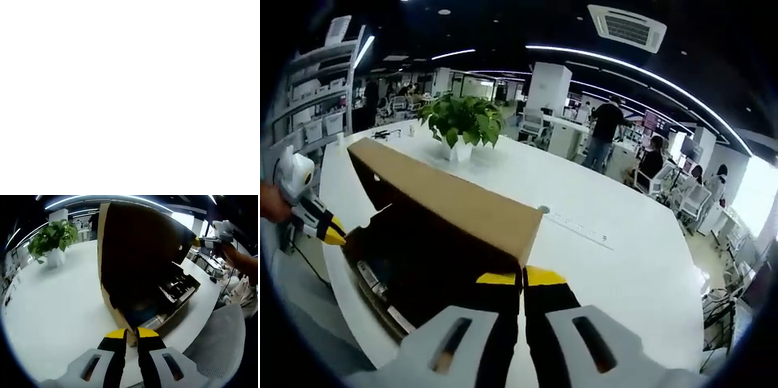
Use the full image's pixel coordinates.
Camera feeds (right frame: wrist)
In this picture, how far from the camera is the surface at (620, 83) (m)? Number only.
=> 4.038
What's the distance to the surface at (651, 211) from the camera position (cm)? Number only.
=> 66.5
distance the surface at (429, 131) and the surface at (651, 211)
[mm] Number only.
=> 1506
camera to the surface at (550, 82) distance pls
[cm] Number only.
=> 468.7
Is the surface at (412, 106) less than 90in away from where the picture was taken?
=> nope
